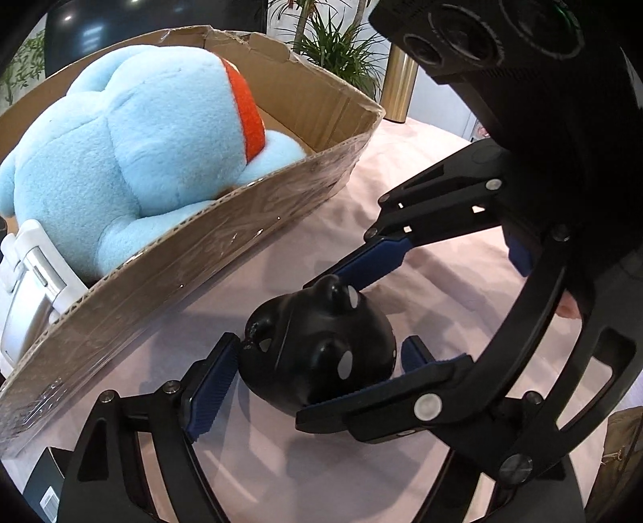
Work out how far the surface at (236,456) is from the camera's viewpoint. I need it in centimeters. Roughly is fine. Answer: That's 8 cm.
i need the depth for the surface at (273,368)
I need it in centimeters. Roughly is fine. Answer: Depth: 9 cm.
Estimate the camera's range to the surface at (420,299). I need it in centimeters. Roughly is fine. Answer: Roughly 15 cm.
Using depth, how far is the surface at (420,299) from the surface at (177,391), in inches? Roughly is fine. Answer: Approximately 6 in.
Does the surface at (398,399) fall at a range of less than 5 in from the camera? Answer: yes
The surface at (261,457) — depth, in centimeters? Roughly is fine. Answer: Roughly 8 cm.
